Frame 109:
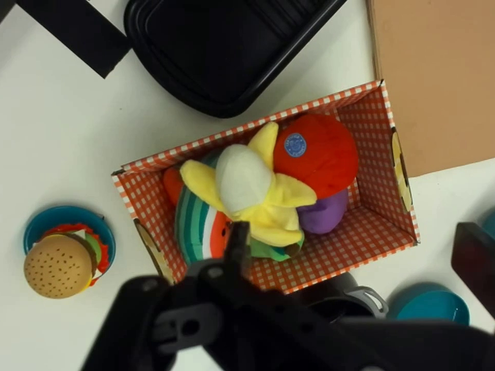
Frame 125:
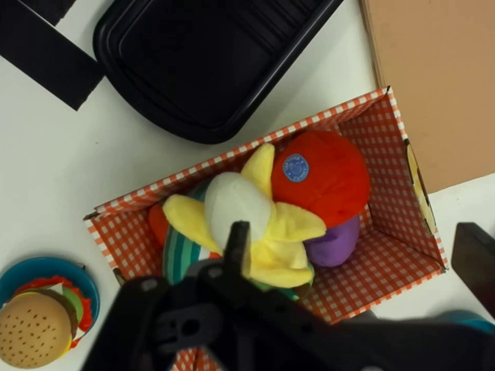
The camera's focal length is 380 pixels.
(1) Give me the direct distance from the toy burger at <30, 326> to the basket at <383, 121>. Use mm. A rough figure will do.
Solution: 354
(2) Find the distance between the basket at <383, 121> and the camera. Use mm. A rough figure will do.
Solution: 323
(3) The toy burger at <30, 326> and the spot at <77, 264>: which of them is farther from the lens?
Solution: spot at <77, 264>
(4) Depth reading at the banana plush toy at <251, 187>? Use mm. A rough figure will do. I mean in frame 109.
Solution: 312
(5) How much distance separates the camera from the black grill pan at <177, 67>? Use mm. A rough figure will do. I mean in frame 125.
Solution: 375
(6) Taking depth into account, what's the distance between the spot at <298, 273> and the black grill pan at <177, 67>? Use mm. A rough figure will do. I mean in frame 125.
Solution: 232
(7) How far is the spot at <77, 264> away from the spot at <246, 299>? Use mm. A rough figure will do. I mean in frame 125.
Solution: 353
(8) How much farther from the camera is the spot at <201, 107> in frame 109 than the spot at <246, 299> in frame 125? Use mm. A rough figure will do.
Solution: 309
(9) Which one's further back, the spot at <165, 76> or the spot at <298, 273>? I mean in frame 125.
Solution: spot at <165, 76>
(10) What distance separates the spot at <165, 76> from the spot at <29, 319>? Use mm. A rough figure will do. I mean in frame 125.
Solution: 249
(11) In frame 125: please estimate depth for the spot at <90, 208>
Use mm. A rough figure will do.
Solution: 395
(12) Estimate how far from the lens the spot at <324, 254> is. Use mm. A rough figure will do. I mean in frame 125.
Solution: 353
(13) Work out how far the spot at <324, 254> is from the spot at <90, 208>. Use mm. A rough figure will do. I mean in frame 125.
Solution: 238
